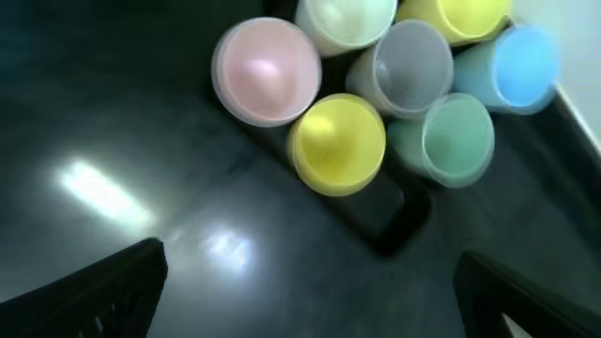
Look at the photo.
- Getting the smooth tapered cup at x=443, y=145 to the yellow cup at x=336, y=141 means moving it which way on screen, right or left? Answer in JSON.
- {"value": "left"}
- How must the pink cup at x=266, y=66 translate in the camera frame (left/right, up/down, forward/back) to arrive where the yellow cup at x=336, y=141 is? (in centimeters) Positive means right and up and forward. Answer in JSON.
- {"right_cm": 6.2, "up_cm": -6.1, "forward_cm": 1.8}
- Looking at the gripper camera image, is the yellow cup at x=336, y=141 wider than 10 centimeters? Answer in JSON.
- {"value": false}
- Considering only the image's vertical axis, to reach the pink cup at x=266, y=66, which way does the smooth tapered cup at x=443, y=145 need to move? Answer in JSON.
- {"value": "up"}
